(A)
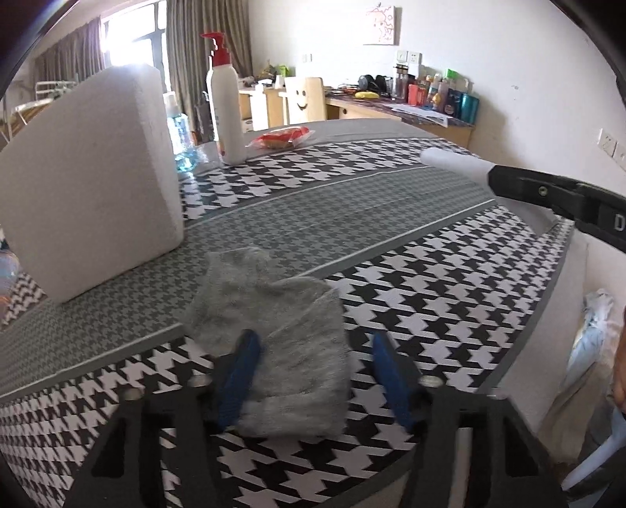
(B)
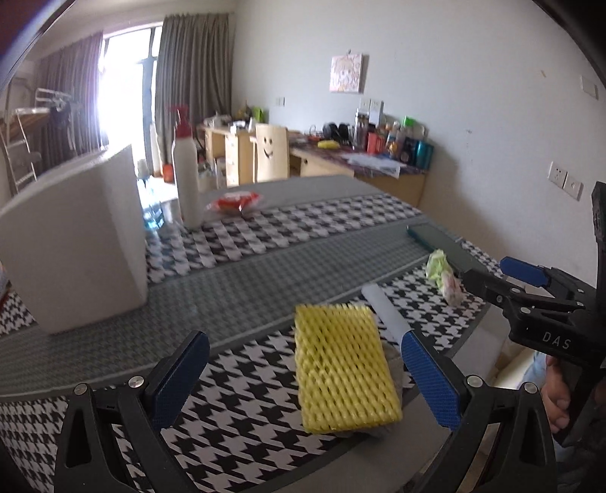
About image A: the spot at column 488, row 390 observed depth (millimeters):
103
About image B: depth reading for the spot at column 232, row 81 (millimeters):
2656
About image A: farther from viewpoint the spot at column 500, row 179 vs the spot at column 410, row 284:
spot at column 410, row 284
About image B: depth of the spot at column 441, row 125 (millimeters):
882
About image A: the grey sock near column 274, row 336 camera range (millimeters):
126
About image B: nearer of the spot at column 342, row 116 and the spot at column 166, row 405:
spot at column 166, row 405
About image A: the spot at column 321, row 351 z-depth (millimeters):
115
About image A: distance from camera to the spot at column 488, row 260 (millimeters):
176
